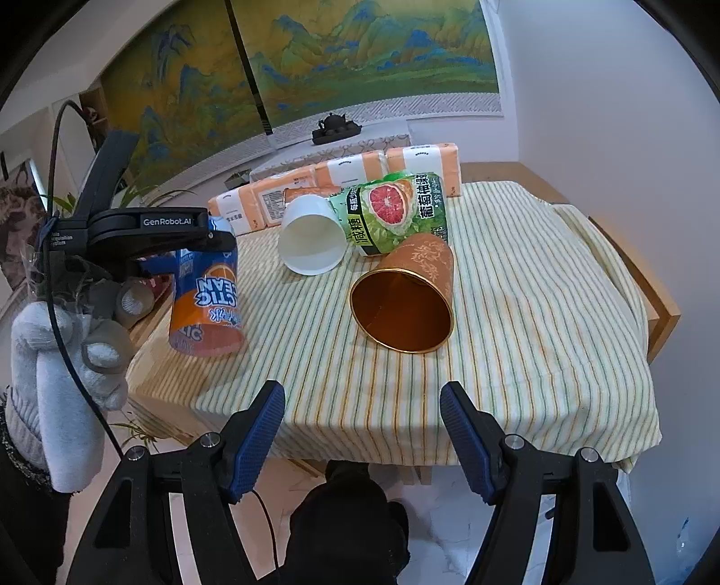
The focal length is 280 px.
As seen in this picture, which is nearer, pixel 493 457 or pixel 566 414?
pixel 493 457

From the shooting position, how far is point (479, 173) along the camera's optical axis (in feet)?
4.325

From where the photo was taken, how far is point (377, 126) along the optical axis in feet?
4.001

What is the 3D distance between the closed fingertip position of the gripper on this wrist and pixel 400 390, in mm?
67

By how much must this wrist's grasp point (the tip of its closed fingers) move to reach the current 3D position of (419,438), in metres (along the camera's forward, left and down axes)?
(0.046, -0.039, 0.051)

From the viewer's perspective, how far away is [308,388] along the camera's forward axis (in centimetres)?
20.5

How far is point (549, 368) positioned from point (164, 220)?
27.6cm

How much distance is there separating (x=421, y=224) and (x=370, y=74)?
1.609 metres

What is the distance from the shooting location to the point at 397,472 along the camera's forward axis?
0.807m

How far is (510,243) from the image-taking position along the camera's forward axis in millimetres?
279

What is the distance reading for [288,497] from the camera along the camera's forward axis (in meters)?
0.785

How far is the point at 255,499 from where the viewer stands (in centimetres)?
80.3

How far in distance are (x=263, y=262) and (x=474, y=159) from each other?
166.4cm

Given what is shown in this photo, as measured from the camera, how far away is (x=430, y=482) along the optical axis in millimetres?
735

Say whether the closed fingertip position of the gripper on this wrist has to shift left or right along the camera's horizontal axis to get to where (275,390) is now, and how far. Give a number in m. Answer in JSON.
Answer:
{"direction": "left", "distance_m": 0.036}

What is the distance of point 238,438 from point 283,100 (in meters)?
1.908

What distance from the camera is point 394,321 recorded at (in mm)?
225

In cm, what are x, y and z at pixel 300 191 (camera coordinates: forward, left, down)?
(37.7, 9.1, -17.7)

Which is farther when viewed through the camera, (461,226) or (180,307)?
(461,226)

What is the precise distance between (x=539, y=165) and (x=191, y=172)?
2375 mm

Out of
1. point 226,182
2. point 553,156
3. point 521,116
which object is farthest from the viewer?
point 226,182

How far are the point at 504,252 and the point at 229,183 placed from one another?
189.6 centimetres

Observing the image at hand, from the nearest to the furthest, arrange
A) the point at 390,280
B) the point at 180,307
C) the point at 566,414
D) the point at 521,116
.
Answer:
the point at 566,414 < the point at 180,307 < the point at 390,280 < the point at 521,116

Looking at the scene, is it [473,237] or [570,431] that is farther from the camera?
[473,237]

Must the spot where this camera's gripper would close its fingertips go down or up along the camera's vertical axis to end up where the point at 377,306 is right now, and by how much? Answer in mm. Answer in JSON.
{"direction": "up", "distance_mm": 41}

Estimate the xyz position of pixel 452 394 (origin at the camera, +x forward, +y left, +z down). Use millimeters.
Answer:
(104, -36, 33)

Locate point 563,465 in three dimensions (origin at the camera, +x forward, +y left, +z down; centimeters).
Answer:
(6.1, -6.5, 4.9)
